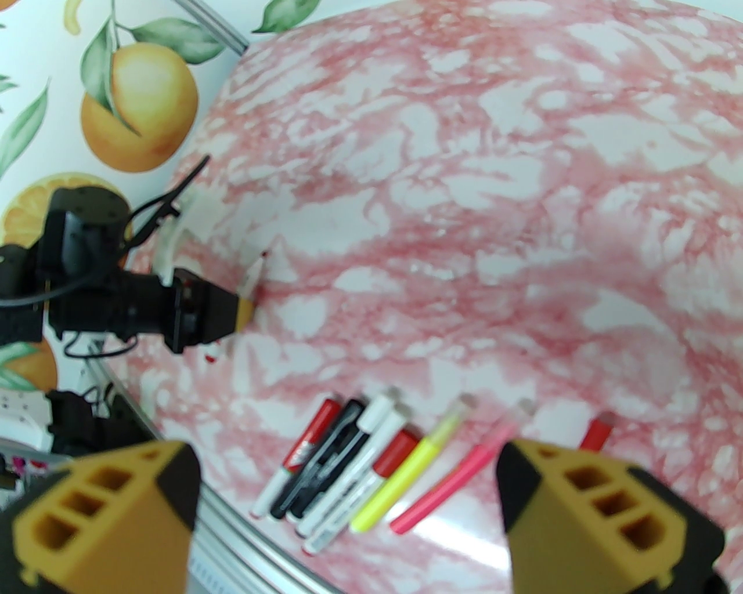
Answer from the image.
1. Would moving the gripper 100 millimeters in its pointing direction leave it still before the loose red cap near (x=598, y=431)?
nope
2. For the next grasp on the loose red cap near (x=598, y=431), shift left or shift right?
right
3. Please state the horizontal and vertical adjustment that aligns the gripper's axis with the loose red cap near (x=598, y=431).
right by 154 millimeters / down by 86 millimeters
